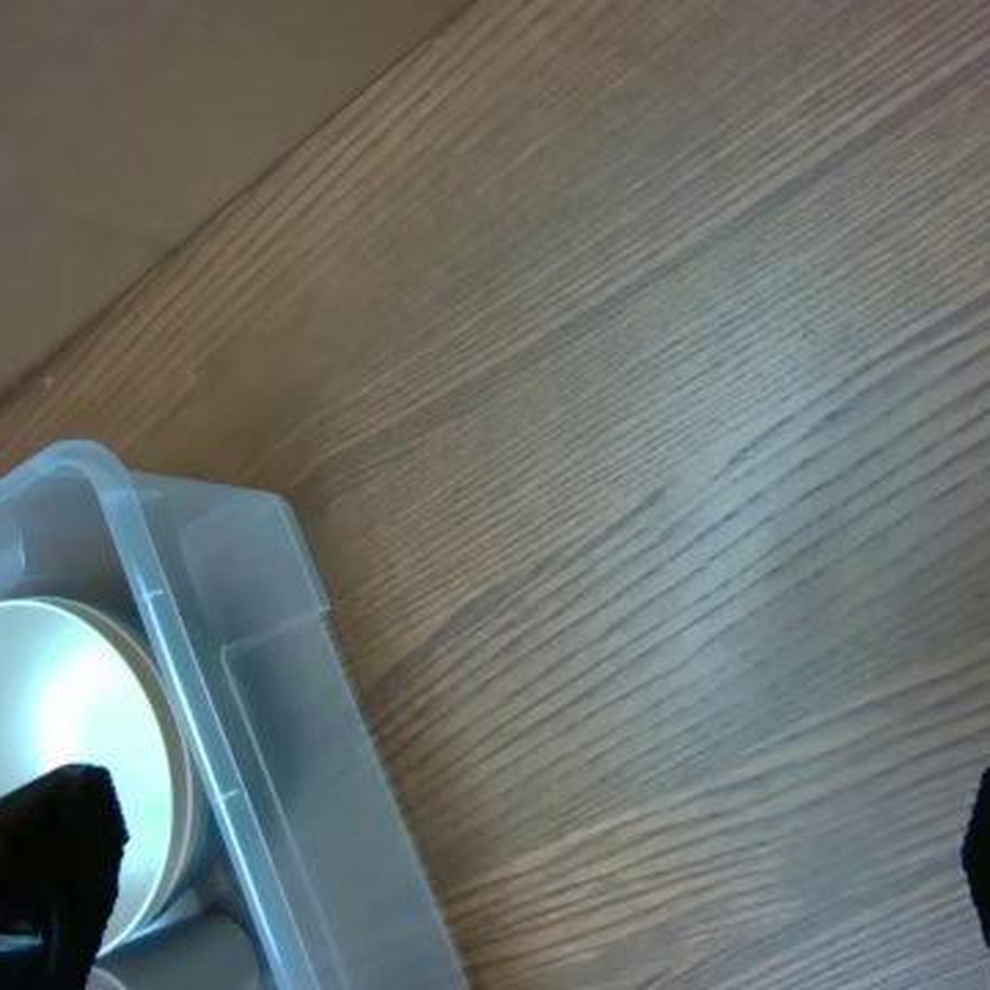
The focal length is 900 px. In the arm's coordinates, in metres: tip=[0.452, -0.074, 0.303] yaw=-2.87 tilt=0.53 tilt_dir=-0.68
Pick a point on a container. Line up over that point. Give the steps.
Container: pixel (174, 551)
Going straight down, the gripper lands at: (766, 569)
Offset right in the picture ≈ -0.223 m
Offset up in the picture ≈ 0.009 m
Picture right, in the arm's axes = (cos(yaw), sin(yaw)) = (cos(-2.87), sin(-2.87)) = (-0.963, -0.268)
Picture up, in the arm's axes = (-sin(yaw), cos(yaw)) = (0.268, -0.963)
Move = offset right × picture right + offset up × picture up = -0.223 × (-0.963, -0.268) + 0.009 × (0.268, -0.963) = (0.217, 0.051) m
Goal = tip + move = (0.452, -0.074) + (0.217, 0.051) = (0.669, -0.023) m
Length of the move = √(0.217² + 0.051²) = 0.223 m
Lined up before moving (within 0.02 m)? 0.223 ≥ 0.02, so no
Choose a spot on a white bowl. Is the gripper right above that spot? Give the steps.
White bowl: pixel (34, 691)
Going straight down, the gripper lands at: (766, 569)
Offset right in the picture ≈ -0.348 m
Offset up in the picture ≈ -0.067 m
Picture right, in the arm's axes = (cos(yaw), sin(yaw)) = (cos(-2.87), sin(-2.87)) = (-0.963, -0.268)
Picture up, in the arm's axes = (-sin(yaw), cos(yaw)) = (0.268, -0.963)
Move = offset right × picture right + offset up × picture up = -0.348 × (-0.963, -0.268) + (-0.067) × (0.268, -0.963) = (0.317, 0.158) m
Goal = tip + move = (0.452, -0.074) + (0.317, 0.158) = (0.769, 0.084) m
Length of the move = √(0.317² + 0.158²) = 0.354 m
Lined up (within 0.02 m)? 0.354 ≥ 0.02, so no
